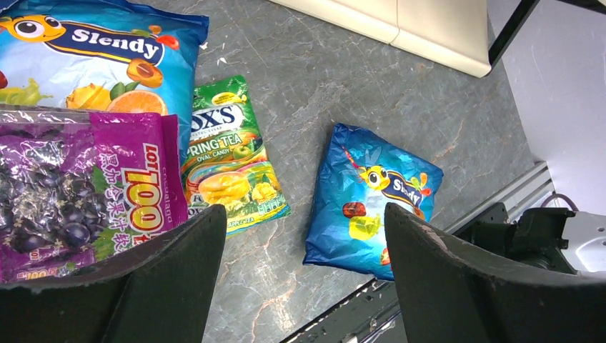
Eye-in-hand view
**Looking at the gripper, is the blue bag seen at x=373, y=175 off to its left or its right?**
Right.

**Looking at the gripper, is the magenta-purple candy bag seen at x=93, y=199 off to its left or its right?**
Left.

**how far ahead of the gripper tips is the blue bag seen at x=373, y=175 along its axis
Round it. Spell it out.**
Seventeen centimetres.

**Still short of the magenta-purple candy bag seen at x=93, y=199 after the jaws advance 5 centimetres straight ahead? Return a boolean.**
False

